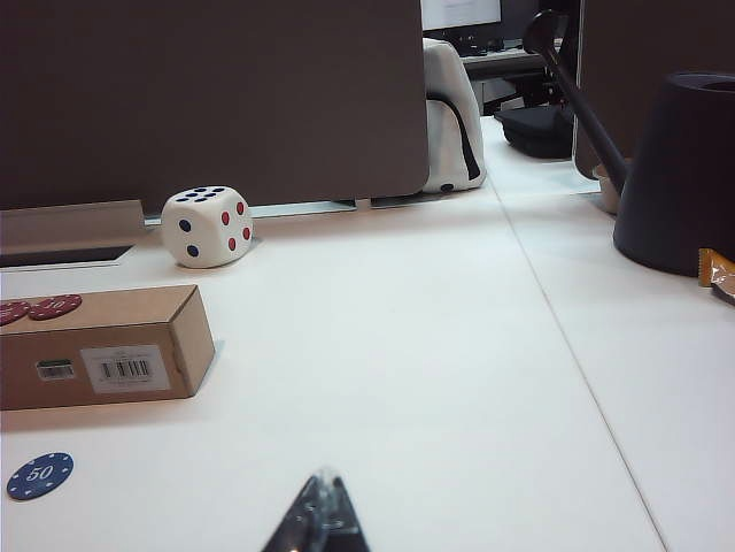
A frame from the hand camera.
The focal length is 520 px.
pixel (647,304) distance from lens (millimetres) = 463
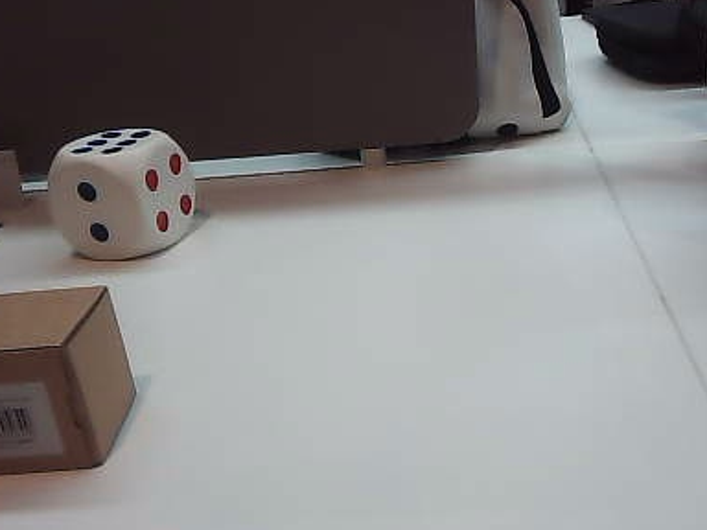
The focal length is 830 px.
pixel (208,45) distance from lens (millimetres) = 742
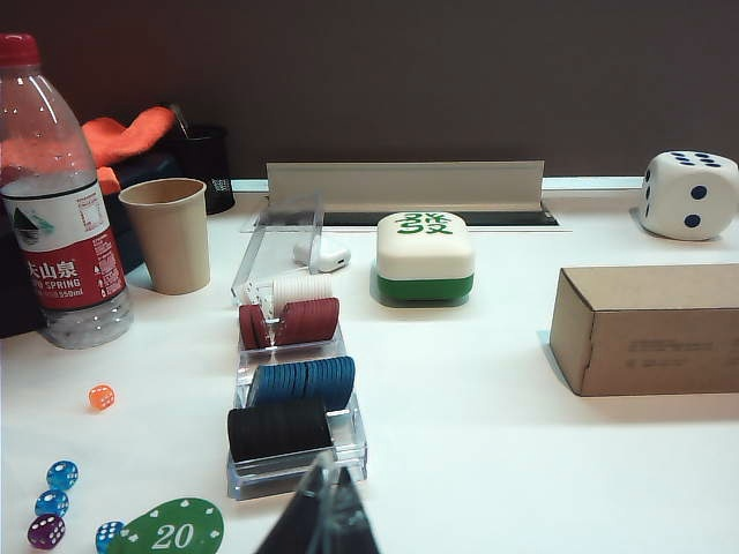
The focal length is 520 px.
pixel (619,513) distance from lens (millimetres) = 275
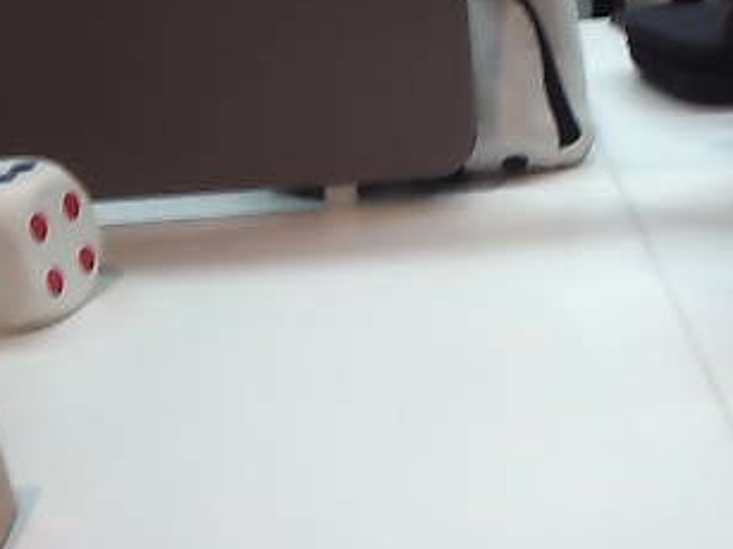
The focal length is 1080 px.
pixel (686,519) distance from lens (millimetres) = 392
